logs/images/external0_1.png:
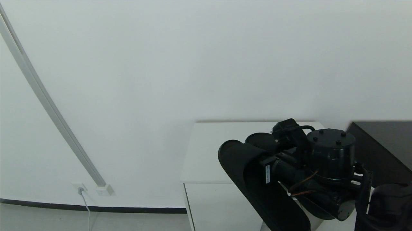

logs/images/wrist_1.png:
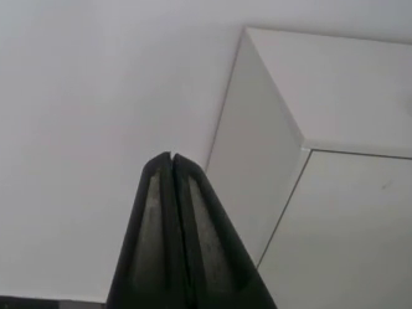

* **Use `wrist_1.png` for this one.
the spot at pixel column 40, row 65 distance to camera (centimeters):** 54.5
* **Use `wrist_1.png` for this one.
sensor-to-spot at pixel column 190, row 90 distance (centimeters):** 60.1
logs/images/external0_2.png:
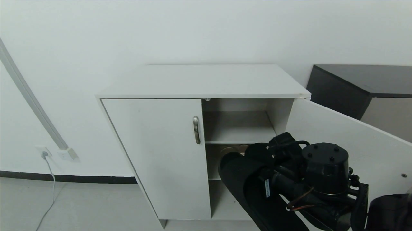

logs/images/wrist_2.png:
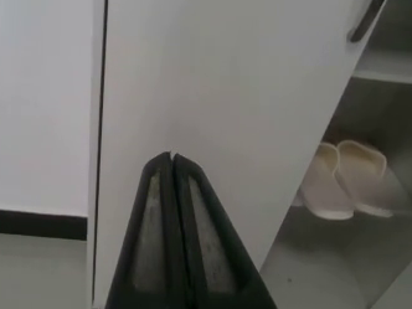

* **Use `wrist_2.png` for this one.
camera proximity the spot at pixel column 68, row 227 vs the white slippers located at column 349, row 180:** white slippers located at column 349, row 180
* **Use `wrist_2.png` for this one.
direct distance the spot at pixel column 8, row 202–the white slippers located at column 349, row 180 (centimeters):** 62.9
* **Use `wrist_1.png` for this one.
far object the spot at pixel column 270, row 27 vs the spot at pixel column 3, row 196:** spot at pixel column 3, row 196
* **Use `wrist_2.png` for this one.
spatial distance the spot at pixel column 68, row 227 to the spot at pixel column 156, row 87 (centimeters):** 55.1
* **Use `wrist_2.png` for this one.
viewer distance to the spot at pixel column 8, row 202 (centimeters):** 77.7
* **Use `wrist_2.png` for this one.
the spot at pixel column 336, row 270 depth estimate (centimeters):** 78.2
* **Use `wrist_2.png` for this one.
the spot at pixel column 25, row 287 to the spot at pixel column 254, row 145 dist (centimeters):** 56.5
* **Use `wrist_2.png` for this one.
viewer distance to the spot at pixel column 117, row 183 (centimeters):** 44.1
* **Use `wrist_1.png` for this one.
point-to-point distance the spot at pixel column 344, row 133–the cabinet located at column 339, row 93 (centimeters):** 7.9
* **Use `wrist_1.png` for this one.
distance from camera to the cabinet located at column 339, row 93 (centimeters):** 42.0
